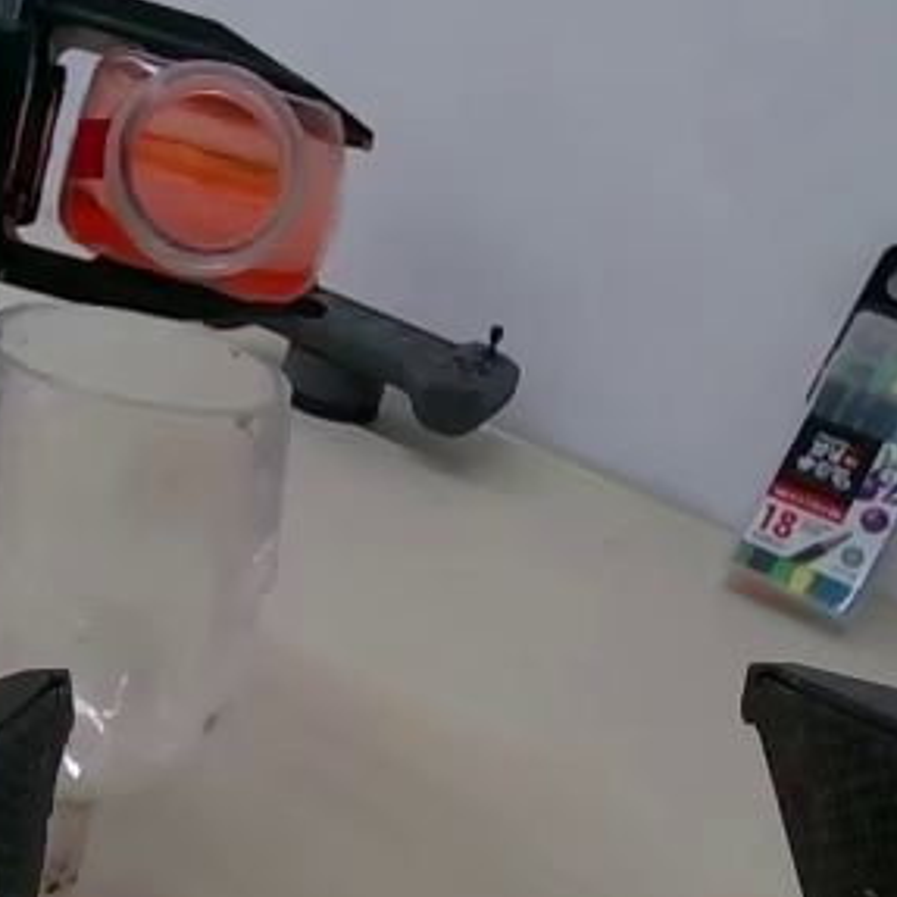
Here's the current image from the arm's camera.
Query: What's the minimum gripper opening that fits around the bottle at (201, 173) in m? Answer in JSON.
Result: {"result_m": 0.055}
